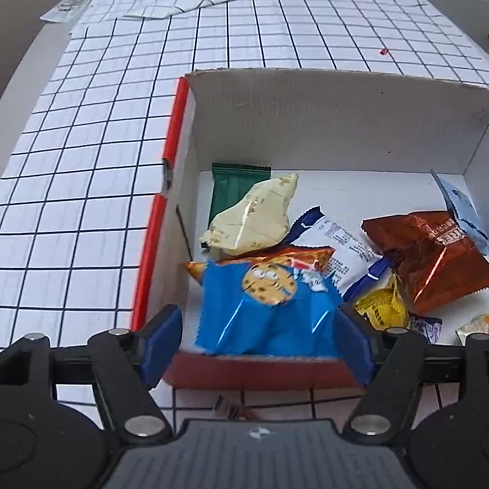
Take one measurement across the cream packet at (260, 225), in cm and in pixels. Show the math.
Real size ≈ 3.9 cm
Endpoints: (240, 200), (276, 244)
Size in pixels = √((276 - 240)² + (244 - 200)²) = 57 px
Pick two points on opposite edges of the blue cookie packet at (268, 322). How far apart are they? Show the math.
Real size ≈ 4.5 cm
Endpoints: (267, 356), (270, 263)
Size in pixels = √((270 - 267)² + (356 - 263)²) = 93 px
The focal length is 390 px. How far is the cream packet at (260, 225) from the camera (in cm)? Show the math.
Depth = focal length × real size / size in pixels = 390 × 3.9 / 57 = 26.7 cm
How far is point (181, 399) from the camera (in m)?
0.245
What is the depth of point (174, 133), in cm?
24.5
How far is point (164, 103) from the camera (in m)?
0.435
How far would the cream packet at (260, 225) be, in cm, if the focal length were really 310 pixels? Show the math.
Depth = focal length × real size / size in pixels = 310 × 3.9 / 57 = 21.2 cm
